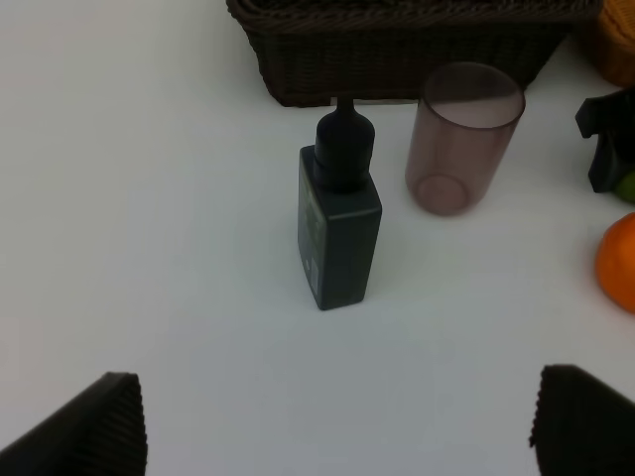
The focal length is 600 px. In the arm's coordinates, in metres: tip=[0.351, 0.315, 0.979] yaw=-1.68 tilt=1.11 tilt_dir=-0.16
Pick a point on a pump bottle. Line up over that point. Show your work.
Pump bottle: at (339, 228)
Where the gripper would land: below the image
Error right in the image ≈ 0.021 m
Error up in the image ≈ 0.166 m
Image right, in the arm's axes = (cos(yaw), sin(yaw)) = (cos(-1.68), sin(-1.68)) = (-0.109, -0.994)
Image up, in the arm's axes = (-sin(yaw), cos(yaw)) = (0.994, -0.109)
Move = error right × image right + error up × image up = 0.021 × (-0.109, -0.994) + 0.166 × (0.994, -0.109) = (0.163, -0.039) m
Target = tip + move = (0.351, 0.315) + (0.163, -0.039) = (0.514, 0.276) m
Length of the move = √(0.163² + (-0.039)²) = 0.168 m
Lined up already (within 0.02 m)? 0.168 ≥ 0.02, so no
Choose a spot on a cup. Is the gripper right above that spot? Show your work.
Cup: at (461, 139)
Where the gripper would land: below the image
Error right in the image ≈ 0.102 m
Error up in the image ≈ 0.244 m
Image right, in the arm's axes = (cos(yaw), sin(yaw)) = (cos(-1.68), sin(-1.68)) = (-0.109, -0.994)
Image up, in the arm's axes = (-sin(yaw), cos(yaw)) = (0.994, -0.109)
Move = error right × image right + error up × image up = 0.102 × (-0.109, -0.994) + 0.244 × (0.994, -0.109) = (0.231, -0.128) m
Target = tip + move = (0.351, 0.315) + (0.231, -0.128) = (0.582, 0.187) m
Length of the move = √(0.231² + (-0.128)²) = 0.264 m
Lined up (within 0.02 m)? 0.264 ≥ 0.02, so no
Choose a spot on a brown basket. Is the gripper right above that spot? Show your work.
Brown basket: at (397, 51)
Where the gripper would land: below the image
Error right in the image ≈ 0.074 m
Error up in the image ≈ 0.364 m
Image right, in the arm's axes = (cos(yaw), sin(yaw)) = (cos(-1.68), sin(-1.68)) = (-0.109, -0.994)
Image up, in the arm's axes = (-sin(yaw), cos(yaw)) = (0.994, -0.109)
Move = error right × image right + error up × image up = 0.074 × (-0.109, -0.994) + 0.364 × (0.994, -0.109) = (0.354, -0.113) m
Target = tip + move = (0.351, 0.315) + (0.354, -0.113) = (0.705, 0.202) m
Length of the move = √(0.354² + (-0.113)²) = 0.372 m
Lined up (within 0.02 m)? 0.372 ≥ 0.02, so no
